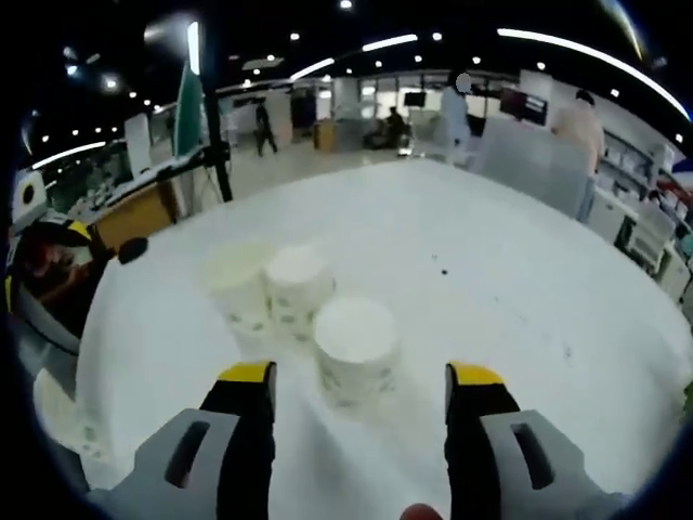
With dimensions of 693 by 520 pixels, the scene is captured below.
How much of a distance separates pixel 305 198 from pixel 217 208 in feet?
0.791

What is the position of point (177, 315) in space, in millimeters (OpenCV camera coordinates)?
(-233, 67, 224)

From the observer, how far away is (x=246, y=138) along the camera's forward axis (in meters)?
4.958

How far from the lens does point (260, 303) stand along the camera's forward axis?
0.600ft

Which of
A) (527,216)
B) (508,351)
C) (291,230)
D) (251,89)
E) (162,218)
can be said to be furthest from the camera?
(251,89)

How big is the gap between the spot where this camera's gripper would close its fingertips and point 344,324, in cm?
2.8

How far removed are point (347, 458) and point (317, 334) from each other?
10.4cm

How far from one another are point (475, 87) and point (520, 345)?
6063 mm

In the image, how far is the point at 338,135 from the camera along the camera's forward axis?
4.502 meters

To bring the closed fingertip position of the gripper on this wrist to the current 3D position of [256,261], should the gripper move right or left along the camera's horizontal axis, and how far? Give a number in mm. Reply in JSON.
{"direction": "left", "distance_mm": 97}

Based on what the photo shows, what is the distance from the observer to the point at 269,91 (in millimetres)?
4468

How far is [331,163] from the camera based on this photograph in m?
3.992

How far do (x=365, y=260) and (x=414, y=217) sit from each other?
17.0 cm

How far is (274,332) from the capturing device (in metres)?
0.205

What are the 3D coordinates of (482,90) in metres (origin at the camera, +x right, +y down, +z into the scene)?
(2.883, -4.030, 3.611)

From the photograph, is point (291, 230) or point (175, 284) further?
point (291, 230)

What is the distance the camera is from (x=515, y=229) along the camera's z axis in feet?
1.333

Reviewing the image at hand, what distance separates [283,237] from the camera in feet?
1.201

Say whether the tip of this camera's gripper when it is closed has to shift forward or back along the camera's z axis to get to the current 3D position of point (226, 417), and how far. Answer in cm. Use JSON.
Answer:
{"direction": "back", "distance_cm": 7.4}

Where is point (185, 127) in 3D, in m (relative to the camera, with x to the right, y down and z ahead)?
(-0.424, -0.336, 0.370)

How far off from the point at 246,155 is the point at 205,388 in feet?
21.027

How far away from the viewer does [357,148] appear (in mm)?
4842

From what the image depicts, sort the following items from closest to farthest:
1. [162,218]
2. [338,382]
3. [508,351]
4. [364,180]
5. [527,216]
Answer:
[338,382] < [508,351] < [527,216] < [364,180] < [162,218]

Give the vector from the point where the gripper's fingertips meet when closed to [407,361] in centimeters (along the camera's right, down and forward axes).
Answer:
(3.4, 3.3, 6.6)

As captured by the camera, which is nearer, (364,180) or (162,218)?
(364,180)

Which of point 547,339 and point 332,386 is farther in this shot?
point 547,339

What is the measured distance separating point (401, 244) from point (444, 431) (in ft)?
0.879
